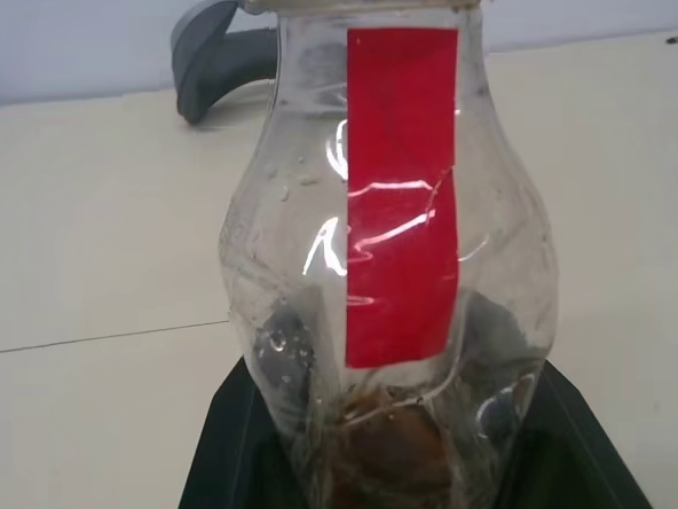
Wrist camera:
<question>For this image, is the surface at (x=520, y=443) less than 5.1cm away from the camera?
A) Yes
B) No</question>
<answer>B</answer>
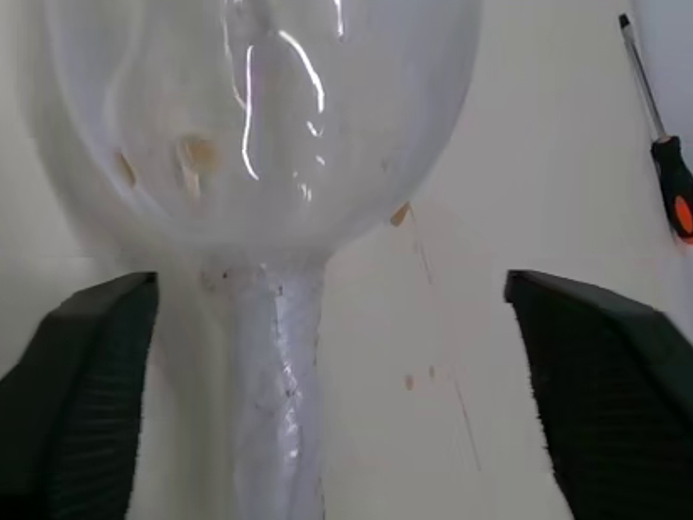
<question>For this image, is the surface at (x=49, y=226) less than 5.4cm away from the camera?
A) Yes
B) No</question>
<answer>B</answer>
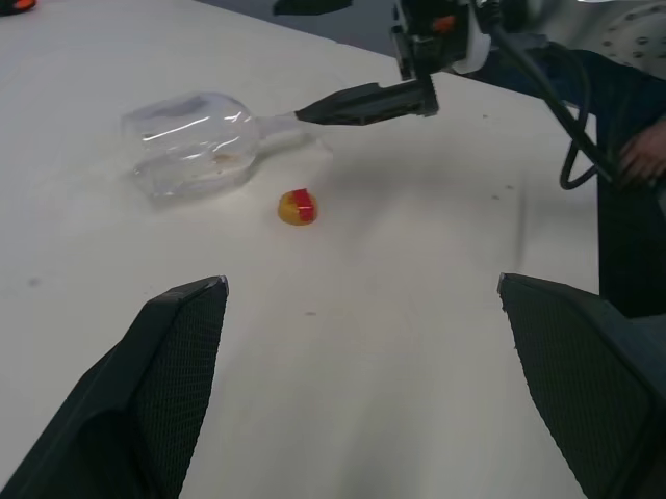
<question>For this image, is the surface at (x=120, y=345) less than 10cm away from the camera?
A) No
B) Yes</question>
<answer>B</answer>
